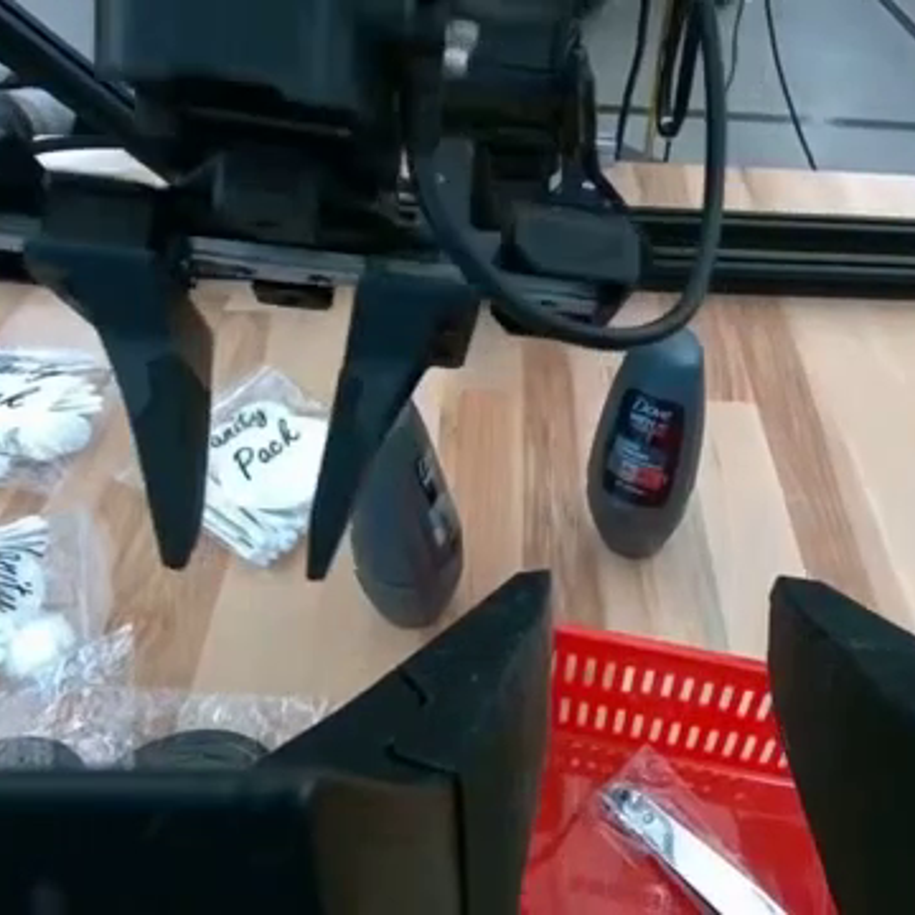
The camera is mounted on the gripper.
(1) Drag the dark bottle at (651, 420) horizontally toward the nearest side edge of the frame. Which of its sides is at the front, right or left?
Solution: right
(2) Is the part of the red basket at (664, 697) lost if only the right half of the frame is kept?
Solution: no
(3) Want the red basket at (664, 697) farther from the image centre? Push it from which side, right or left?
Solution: left
